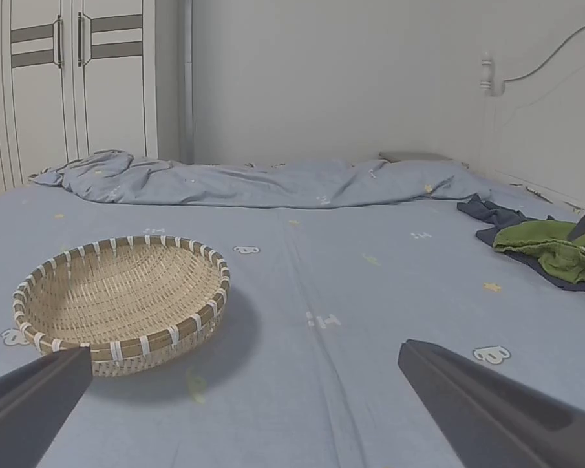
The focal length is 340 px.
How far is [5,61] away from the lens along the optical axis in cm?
105.4

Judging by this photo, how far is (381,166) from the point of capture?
114.0 centimetres

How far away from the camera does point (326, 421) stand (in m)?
0.310

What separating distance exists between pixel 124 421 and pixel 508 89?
1.673 metres

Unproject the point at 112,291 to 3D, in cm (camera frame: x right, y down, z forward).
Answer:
(-26.7, 9.3, 46.1)

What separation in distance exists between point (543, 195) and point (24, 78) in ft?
7.342

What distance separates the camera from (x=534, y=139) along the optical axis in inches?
45.57

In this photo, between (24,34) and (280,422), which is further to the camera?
(24,34)

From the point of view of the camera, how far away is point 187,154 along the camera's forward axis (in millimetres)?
1825

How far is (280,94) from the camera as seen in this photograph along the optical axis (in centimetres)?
177.5

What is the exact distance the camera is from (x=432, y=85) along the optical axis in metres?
1.871

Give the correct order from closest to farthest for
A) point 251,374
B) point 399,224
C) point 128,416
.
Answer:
1. point 128,416
2. point 251,374
3. point 399,224

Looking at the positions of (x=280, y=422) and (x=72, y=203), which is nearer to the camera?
(x=280, y=422)

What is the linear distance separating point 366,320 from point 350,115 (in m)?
1.633

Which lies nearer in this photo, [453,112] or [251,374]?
[251,374]

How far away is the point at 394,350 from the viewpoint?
16.22 inches

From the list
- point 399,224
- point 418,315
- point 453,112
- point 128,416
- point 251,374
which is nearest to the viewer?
point 128,416

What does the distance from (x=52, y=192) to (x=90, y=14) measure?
0.817 m

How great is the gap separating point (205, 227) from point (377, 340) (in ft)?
1.533

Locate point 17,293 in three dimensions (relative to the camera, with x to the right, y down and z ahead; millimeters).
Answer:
(-314, 80, 309)

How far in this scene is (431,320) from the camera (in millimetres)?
470

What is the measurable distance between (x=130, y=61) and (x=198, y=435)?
4.588ft

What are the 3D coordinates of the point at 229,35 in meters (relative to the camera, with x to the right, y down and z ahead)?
(-0.327, -1.088, 1.613)
